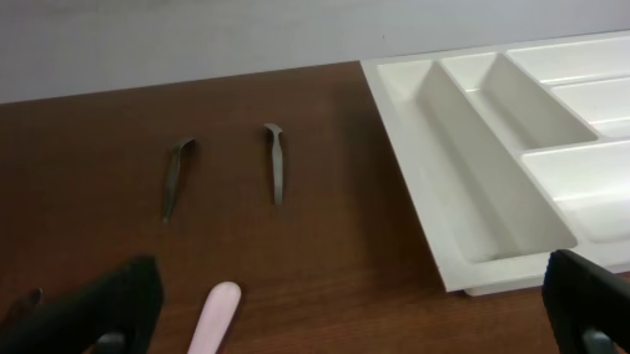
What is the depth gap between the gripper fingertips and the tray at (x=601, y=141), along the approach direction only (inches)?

Looks like 8.8 in.

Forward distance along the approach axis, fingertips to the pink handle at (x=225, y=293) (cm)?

13.0 cm from the fingertips.

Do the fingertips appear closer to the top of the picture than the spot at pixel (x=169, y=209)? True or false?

False.

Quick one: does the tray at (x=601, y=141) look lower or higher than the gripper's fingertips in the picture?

In the picture, the tray at (x=601, y=141) appears higher than the gripper's fingertips.

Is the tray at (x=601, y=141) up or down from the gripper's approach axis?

For pointing at the tray at (x=601, y=141), the required vertical shift in the tool frame is down.

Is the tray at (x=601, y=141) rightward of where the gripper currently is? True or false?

True

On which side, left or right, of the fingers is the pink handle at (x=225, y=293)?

Easy: left.

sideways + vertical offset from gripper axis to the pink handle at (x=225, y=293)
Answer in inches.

The gripper should go 3.5 in left and 6.0 in down.

